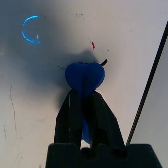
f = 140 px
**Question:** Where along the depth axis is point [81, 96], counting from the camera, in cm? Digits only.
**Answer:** 11.2

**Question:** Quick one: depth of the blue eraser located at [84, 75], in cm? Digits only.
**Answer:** 11.4

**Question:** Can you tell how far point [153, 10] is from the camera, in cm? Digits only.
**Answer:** 12.4

